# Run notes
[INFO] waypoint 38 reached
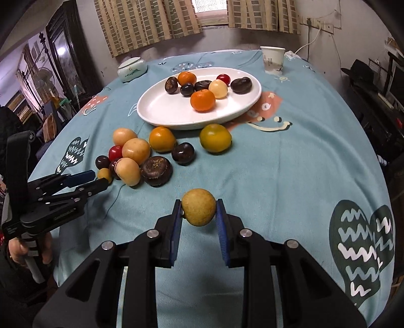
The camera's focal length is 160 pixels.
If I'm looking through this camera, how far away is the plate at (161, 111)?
30 centimetres

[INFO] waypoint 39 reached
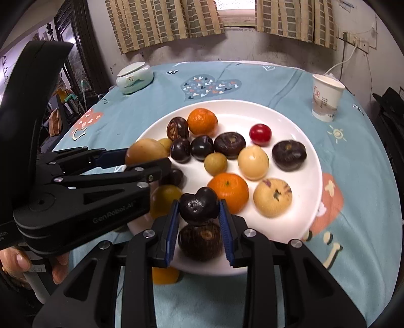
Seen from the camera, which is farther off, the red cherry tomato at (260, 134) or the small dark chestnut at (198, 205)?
the red cherry tomato

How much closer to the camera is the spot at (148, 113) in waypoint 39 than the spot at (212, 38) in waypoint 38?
53 centimetres

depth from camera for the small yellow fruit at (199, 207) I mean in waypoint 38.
11 centimetres

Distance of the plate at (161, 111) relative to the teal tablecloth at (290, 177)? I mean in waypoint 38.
27 centimetres

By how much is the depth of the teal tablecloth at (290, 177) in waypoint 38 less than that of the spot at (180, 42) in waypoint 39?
68 centimetres

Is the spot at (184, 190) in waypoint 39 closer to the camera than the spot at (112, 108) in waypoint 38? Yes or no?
yes

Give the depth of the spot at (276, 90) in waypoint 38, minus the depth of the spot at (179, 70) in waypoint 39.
-19 centimetres

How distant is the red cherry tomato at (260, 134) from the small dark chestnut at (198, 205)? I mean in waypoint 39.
14 centimetres

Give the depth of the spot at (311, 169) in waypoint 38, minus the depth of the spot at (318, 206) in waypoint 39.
4 centimetres

